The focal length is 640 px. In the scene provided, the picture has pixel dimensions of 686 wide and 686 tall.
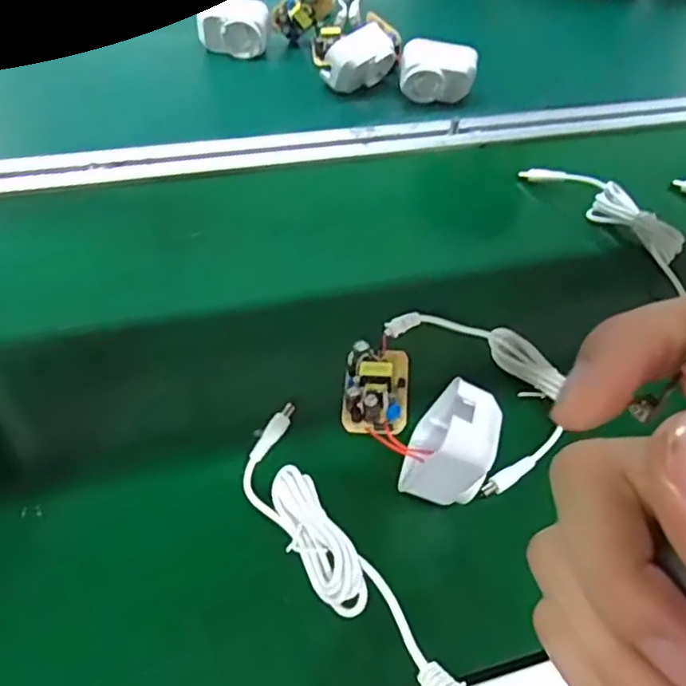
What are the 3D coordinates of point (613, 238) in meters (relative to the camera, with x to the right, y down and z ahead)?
(0.226, -0.087, 0.532)

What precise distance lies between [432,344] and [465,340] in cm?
2.1

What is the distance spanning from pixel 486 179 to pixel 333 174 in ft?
0.783

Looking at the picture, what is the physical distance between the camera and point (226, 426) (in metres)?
0.540

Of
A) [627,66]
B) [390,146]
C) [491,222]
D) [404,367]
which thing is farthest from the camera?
[627,66]

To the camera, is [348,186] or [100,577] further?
[348,186]

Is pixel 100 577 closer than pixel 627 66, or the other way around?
pixel 100 577

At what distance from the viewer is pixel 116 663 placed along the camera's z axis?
1.416 feet

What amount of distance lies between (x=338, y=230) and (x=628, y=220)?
1.963 feet

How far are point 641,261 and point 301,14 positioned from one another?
1.366 feet

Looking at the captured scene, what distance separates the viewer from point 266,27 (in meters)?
0.644

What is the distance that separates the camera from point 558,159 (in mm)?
908

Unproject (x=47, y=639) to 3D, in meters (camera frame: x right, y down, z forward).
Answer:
(-0.190, 0.190, 0.410)

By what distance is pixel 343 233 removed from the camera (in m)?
1.052

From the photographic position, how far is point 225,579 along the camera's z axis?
49.8 cm

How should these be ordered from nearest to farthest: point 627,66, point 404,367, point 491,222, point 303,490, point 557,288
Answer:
point 303,490 < point 404,367 < point 557,288 < point 491,222 < point 627,66

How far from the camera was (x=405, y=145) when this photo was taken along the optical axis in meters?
0.575

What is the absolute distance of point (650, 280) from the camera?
19.26 inches

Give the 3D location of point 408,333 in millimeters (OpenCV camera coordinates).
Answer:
(42, -6, 408)

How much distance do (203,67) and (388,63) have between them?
201 mm

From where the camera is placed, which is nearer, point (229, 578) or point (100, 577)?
point (100, 577)

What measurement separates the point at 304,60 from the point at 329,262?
0.413 metres

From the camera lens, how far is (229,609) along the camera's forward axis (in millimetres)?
489
